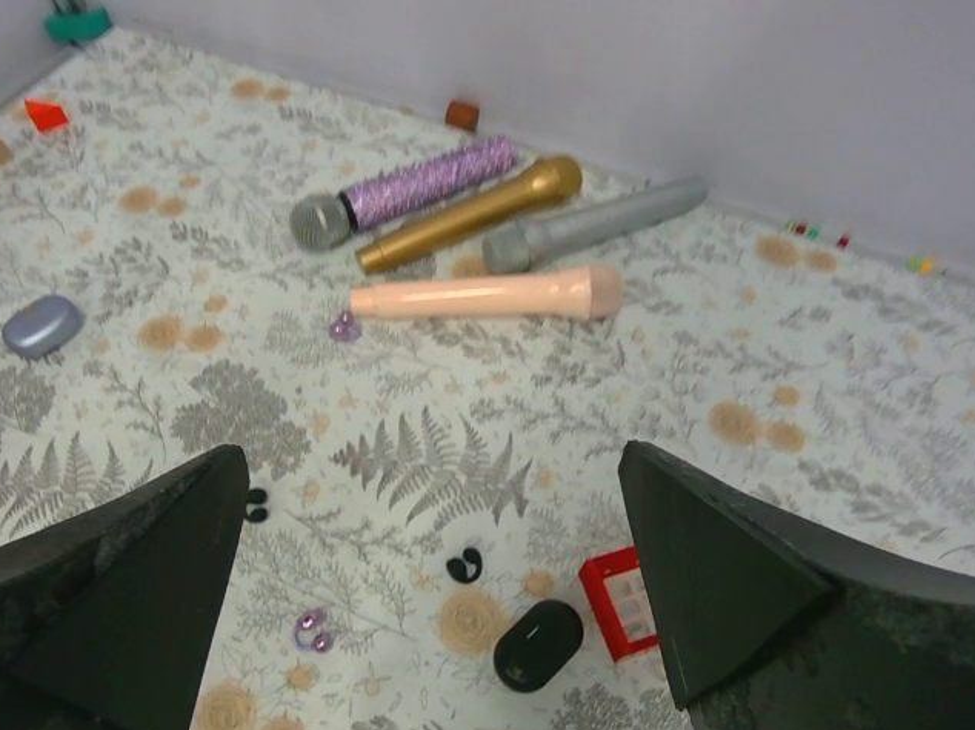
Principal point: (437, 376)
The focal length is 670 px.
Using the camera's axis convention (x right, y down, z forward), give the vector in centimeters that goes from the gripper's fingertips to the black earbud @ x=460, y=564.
(1.8, 11.5, 32.2)

